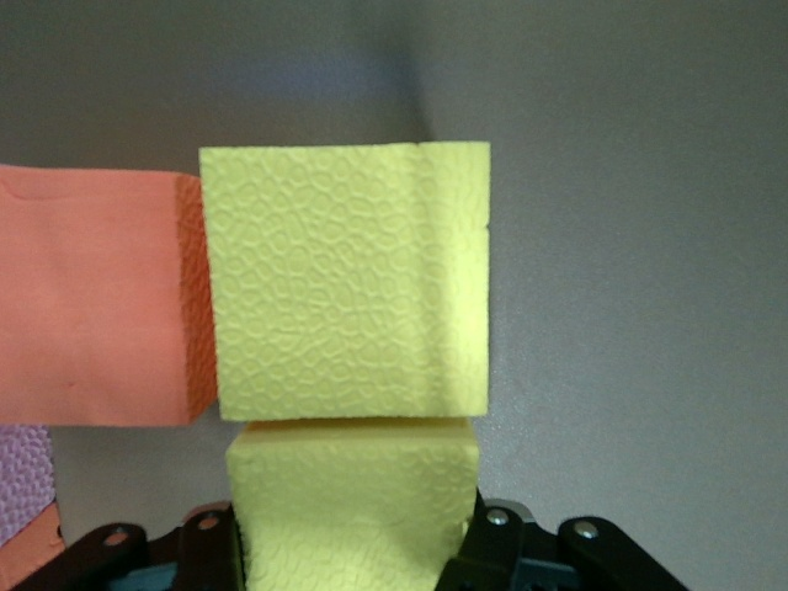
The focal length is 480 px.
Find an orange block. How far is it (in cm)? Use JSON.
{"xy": [92, 297], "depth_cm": 10.4}
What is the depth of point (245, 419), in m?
0.105
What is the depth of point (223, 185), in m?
0.097
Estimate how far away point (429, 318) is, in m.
0.103
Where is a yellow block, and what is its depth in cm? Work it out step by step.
Position in the image: (351, 499)
Endpoints: (234, 504), (473, 504)
Apparent span = 473 − 234 = 239 px
True span ≈ 5.5 cm
Distance from the camera = focal length × true span ÷ apparent span = 480 × 5.5 ÷ 239 = 11.0 cm
